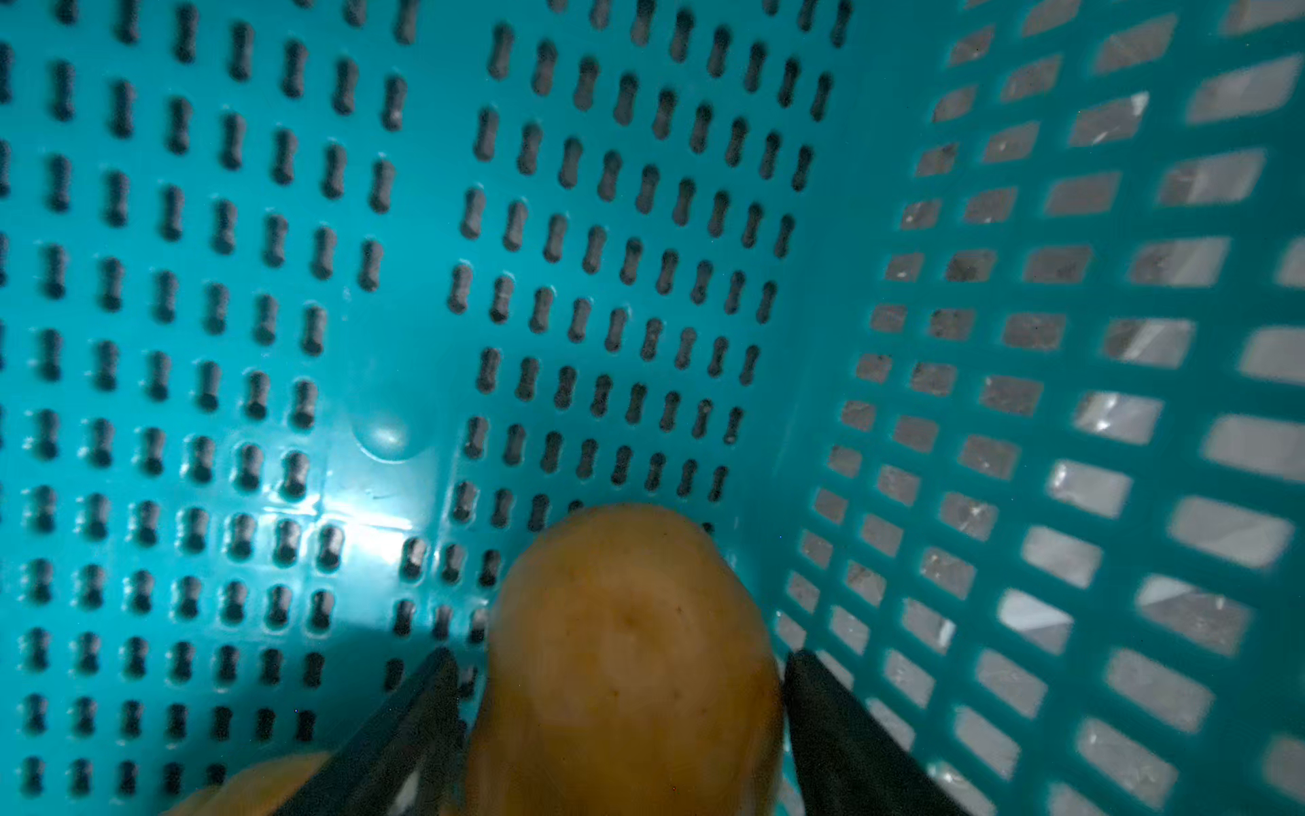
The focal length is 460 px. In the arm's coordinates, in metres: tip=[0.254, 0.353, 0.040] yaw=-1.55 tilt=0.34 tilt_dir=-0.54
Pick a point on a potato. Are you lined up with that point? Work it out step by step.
Potato: at (632, 712)
Where the gripper would land: (632, 669)
Error right in the image ~ -0.005 m
Error up in the image ~ 0.009 m (measured parallel to the ground, though from here the point appears below the landing spot)
Image right, in the arm's axes = (cos(yaw), sin(yaw)) = (cos(-1.55), sin(-1.55)) = (0.021, -1.000)
Image up, in the arm's axes = (-sin(yaw), cos(yaw)) = (1.000, 0.021)
Move = error right * image right + error up * image up = -0.005 * (0.021, -1.000) + 0.009 * (1.000, 0.021) = (0.009, 0.005) m
Goal = tip + move = (0.254, 0.353) + (0.009, 0.005) = (0.263, 0.358) m
Distance to move = sqrt(0.009**2 + 0.005**2) = 0.010 m
Lined up (within 0.02 m)? 0.010 < 0.02, so yes
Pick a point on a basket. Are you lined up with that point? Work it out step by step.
Basket: at (858, 279)
Where the gripper would land: (632, 669)
Error right in the image ~ 0.058 m
Error up in the image ~ 0.077 m
Image right, in the arm's axes = (cos(yaw), sin(yaw)) = (cos(-1.55), sin(-1.55)) = (0.021, -1.000)
Image up, in the arm's axes = (-sin(yaw), cos(yaw)) = (1.000, 0.021)
Move = error right * image right + error up * image up = 0.058 * (0.021, -1.000) + 0.077 * (1.000, 0.021) = (0.078, -0.056) m
Goal = tip + move = (0.254, 0.353) + (0.078, -0.056) = (0.332, 0.297) m
Distance to move = sqrt(0.078**2 + (-0.056)**2) = 0.096 m
Lined up (within 0.02 m)? 0.096 >= 0.02, so no
